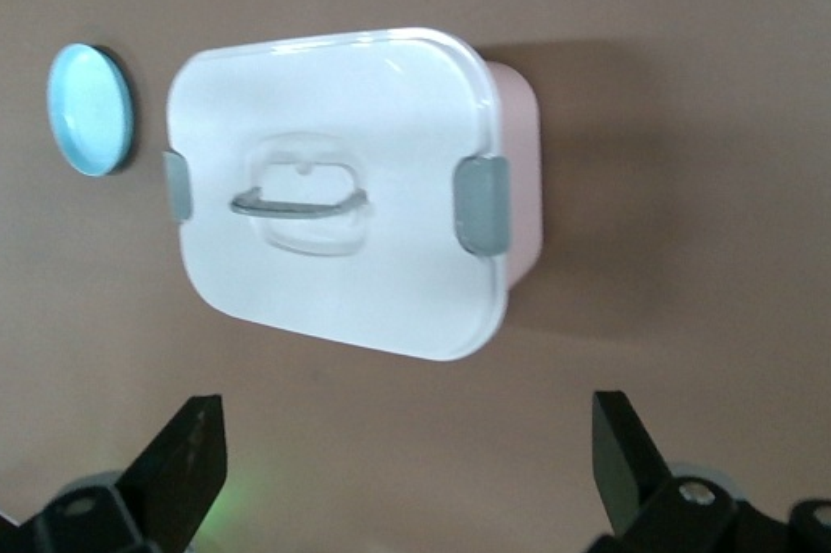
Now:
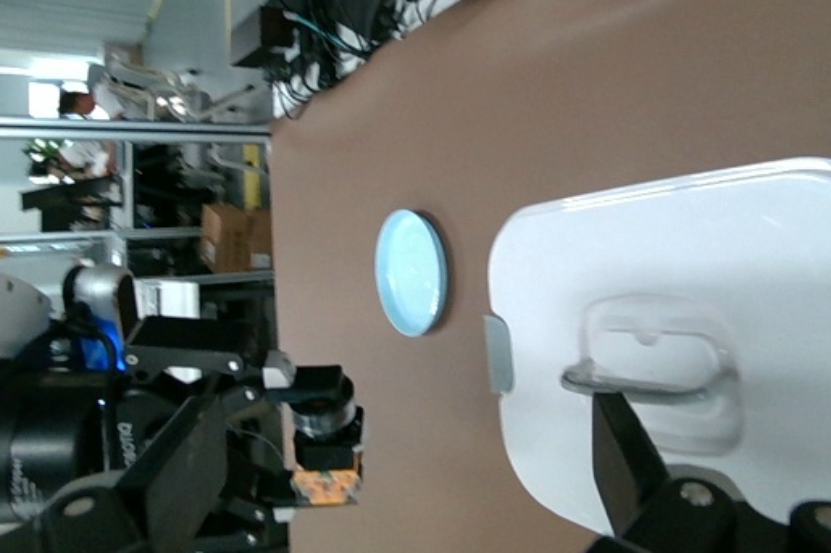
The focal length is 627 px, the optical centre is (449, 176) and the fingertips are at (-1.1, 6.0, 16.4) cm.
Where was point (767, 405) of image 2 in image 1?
[383, 215]
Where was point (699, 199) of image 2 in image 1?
[345, 55]
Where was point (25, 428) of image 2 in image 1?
out of view
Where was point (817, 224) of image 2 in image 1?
[423, 81]
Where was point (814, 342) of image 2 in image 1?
[415, 168]
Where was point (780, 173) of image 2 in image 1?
[402, 39]
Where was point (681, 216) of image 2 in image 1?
[331, 68]
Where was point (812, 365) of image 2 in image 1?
[413, 184]
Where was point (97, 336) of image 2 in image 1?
out of view
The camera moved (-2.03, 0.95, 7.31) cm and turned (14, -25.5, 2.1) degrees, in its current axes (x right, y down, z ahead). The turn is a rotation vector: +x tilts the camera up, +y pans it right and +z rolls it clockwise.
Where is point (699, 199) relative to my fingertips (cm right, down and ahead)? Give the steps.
Match in image 1: (345, 55)
Lens distortion: small
With the camera's turn undone = (345, 55) rotated by (-14, 25.5, -2.1) degrees = (629, 210)
Parallax in x = 629 - 699 = -70 px
Pixels from centre = 629 - 449 = 180 px
Depth = (focal length * move right - pixels from centre * move ahead) / parallax = (627 * (-2.03) - 180 * 7.31) / (-70) = (-1272.81 - 1315.8) / (-70) = -2588.61 / (-70) = 37.0 cm
Right of the camera ≈ 14.9 cm
Down from the camera ≈ 1.3 cm
Offset = (right, down, depth) - fingertips = (14.9, 1.3, 37.0) - (-1.1, 6.0, 16.4) = (16.0, -4.7, 20.6) cm
Would closing now pinch that exact spot? no
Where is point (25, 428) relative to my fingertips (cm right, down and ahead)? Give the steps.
Match in image 1: out of view, so can't triangulate
Depth ≈ 28.6 cm
Right of the camera ≈ -19.6 cm
Down from the camera ≈ 11.6 cm
Offset = (right, down, depth) - fingertips = (-19.6, 11.6, 28.6) - (-1.1, 6.0, 16.4) = (-18.5, 5.6, 12.2) cm
Would closing now pinch that exact spot? no
